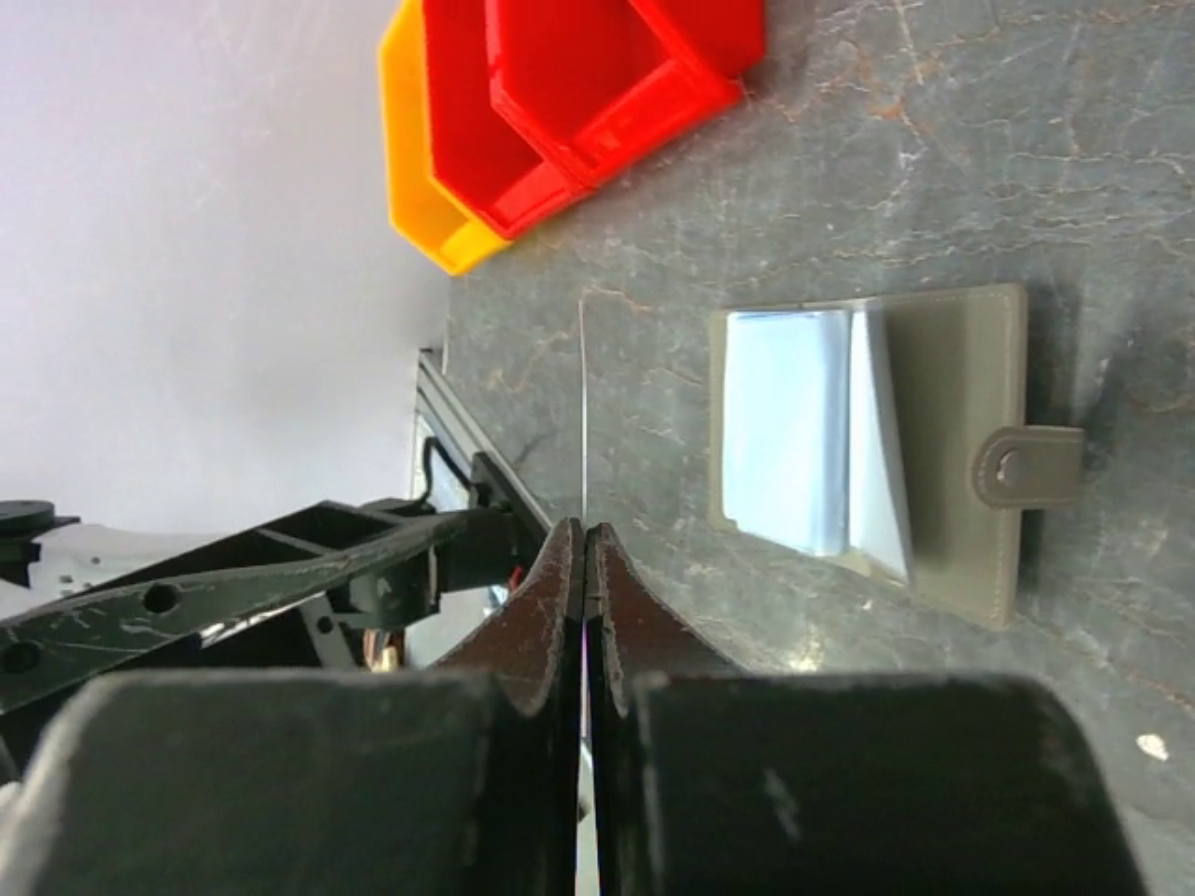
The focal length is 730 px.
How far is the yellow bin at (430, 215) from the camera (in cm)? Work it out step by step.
True span ≈ 18.3 cm
Opposite edges: (381, 43), (464, 271)
Span in pixels = sqrt((464 - 381)^2 + (271 - 43)^2) = 243 px
Distance from the camera = focal length * true span / span in pixels = 730 * 18.3 / 243 = 55.0 cm
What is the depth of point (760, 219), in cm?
31.9
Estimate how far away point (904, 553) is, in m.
0.252
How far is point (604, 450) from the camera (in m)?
0.461
